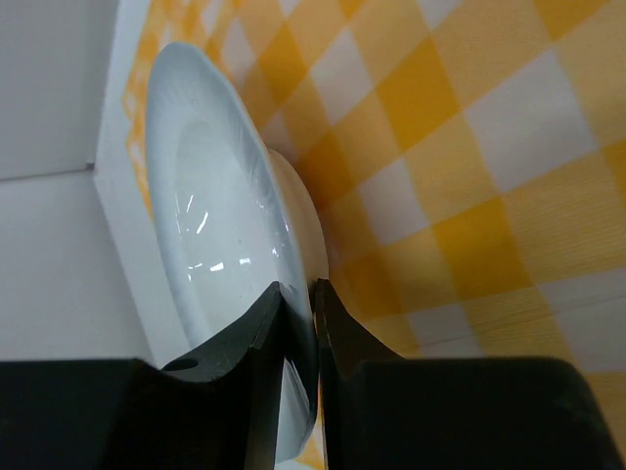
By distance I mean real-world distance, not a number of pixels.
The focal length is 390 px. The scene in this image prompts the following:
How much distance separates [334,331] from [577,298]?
5.7 centimetres

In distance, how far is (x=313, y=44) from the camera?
14.0cm

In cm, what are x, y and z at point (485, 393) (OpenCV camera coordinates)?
(1.4, 1.3, 3.2)

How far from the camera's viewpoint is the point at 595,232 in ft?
0.267

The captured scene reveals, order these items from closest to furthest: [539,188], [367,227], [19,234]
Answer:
1. [539,188]
2. [367,227]
3. [19,234]

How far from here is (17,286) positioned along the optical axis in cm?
63.7

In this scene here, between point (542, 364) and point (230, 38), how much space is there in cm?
19.2

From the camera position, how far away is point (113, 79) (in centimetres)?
40.1

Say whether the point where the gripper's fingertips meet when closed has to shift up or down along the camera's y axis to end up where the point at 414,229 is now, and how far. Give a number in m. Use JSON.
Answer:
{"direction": "up", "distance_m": 0.022}

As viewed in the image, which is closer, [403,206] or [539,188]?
[539,188]

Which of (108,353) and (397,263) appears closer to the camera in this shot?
(397,263)

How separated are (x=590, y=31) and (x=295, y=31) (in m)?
0.101

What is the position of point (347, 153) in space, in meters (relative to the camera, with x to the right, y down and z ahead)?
(0.012, -0.031, 0.141)

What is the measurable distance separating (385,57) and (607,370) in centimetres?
10.1

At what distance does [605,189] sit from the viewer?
78 mm

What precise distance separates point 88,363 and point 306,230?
10.9cm

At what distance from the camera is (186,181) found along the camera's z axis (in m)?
0.211

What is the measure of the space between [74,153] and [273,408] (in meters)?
0.685

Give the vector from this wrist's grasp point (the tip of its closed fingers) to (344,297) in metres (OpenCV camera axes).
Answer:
(0.018, 0.006, 0.016)

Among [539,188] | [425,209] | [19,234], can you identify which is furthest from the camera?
[19,234]

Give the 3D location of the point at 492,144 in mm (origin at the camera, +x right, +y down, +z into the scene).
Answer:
(44, -23, 96)

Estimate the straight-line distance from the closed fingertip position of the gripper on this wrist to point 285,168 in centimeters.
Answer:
4.7

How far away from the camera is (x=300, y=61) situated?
14.8cm

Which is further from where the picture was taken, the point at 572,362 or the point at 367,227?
the point at 367,227

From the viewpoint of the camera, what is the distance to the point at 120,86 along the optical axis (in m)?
0.385

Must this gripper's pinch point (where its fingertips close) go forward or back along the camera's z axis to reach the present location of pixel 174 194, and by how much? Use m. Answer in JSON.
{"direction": "forward", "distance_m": 0.071}

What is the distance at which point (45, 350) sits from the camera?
25.05 inches
